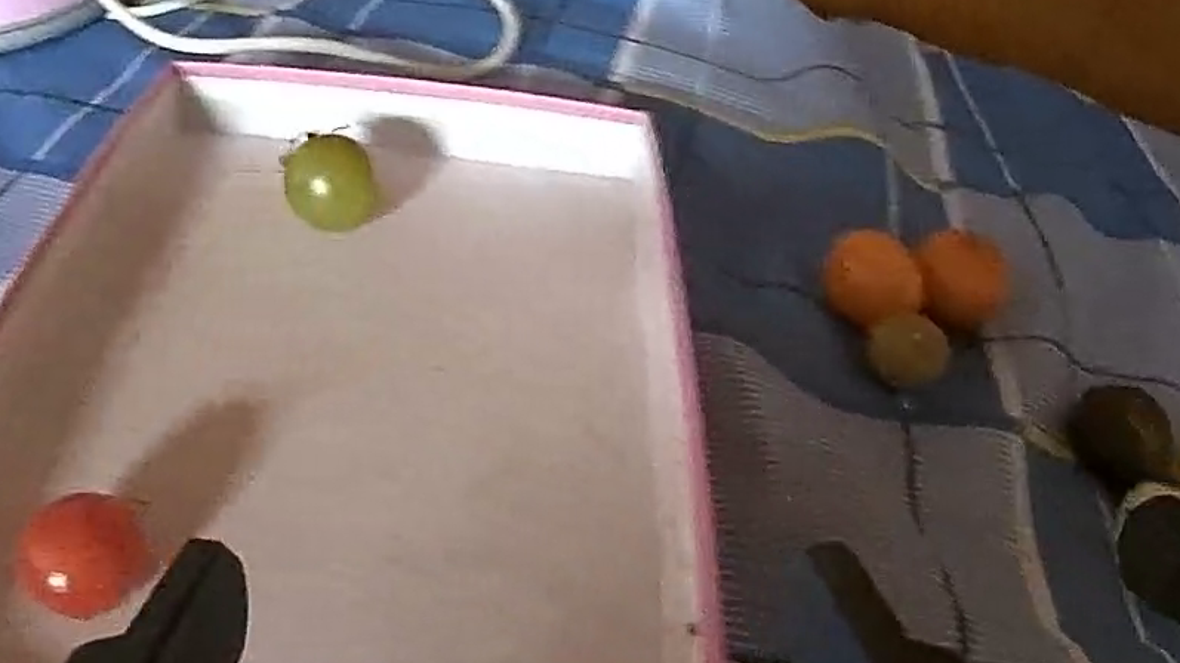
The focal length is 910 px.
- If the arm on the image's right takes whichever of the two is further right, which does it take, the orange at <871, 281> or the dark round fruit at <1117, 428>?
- the dark round fruit
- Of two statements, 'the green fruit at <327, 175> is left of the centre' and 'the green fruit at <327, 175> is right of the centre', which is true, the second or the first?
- the first
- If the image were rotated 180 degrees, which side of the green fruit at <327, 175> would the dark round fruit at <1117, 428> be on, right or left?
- left
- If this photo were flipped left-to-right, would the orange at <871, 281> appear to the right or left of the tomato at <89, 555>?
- left
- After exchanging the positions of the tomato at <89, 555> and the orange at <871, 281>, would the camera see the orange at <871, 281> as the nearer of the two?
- yes
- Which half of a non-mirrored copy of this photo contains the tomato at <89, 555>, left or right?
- left
